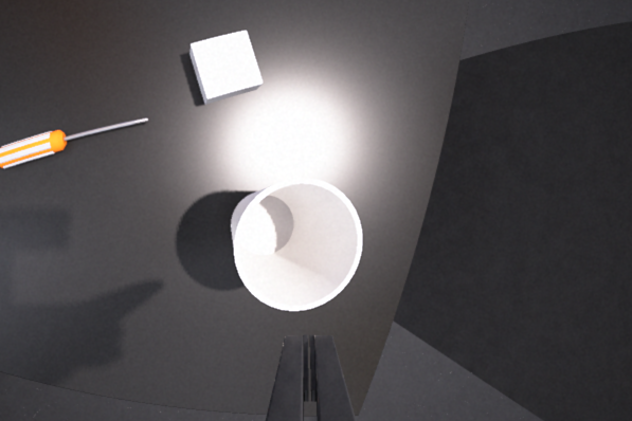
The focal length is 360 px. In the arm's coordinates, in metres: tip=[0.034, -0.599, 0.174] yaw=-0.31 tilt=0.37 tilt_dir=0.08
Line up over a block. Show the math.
Block: at (224, 67)
Where the gripper would land: (244, 261)
Error right in the picture ≈ -0.004 m
Error up in the picture ≈ 0.140 m
Picture right, in the arm's axes = (cos(yaw), sin(yaw)) = (cos(-0.31), sin(-0.31)) = (0.952, -0.305)
Picture up, in the arm's axes = (-sin(yaw), cos(yaw)) = (0.305, 0.952)
Move = error right × picture right + error up × picture up = -0.004 × (0.952, -0.305) + 0.140 × (0.305, 0.952) = (0.039, 0.135) m
Target = tip + move = (0.034, -0.599) + (0.039, 0.135) = (0.073, -0.464) m
Length of the move = √(0.039² + 0.135²) = 0.141 m
Lined up to begin with (within 0.02 m)? 0.141 ≥ 0.02, so no
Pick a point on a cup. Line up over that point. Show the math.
Cup: at (296, 242)
Where the gripper would land: (244, 261)
Error right in the picture ≈ 0.050 m
Error up in the picture ≈ 0.001 m
Picture right, in the arm's axes = (cos(yaw), sin(yaw)) = (cos(-0.31), sin(-0.31)) = (0.952, -0.305)
Picture up, in the arm's axes = (-sin(yaw), cos(yaw)) = (0.305, 0.952)
Move = error right × picture right + error up × picture up = 0.050 × (0.952, -0.305) + 0.001 × (0.305, 0.952) = (0.048, -0.014) m
Target = tip + move = (0.034, -0.599) + (0.048, -0.014) = (0.082, -0.613) m
Length of the move = √(0.048² + (-0.014)²) = 0.050 m
Lined up to begin with (within 0.02 m)? 0.050 ≥ 0.02, so no
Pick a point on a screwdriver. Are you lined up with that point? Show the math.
Screwdriver: at (44, 145)
Where the gripper would land: (244, 261)
Error right in the picture ≈ -0.143 m
Error up in the picture ≈ 0.094 m
Picture right, in the arm's axes = (cos(yaw), sin(yaw)) = (cos(-0.31), sin(-0.31)) = (0.952, -0.305)
Picture up, in the arm's axes = (-sin(yaw), cos(yaw)) = (0.305, 0.952)
Move = error right × picture right + error up × picture up = -0.143 × (0.952, -0.305) + 0.094 × (0.305, 0.952) = (-0.107, 0.133) m
Target = tip + move = (0.034, -0.599) + (-0.107, 0.133) = (-0.073, -0.466) m
Length of the move = √((-0.107)² + 0.133²) = 0.171 m
Lined up (within 0.02 m)? 0.171 ≥ 0.02, so no
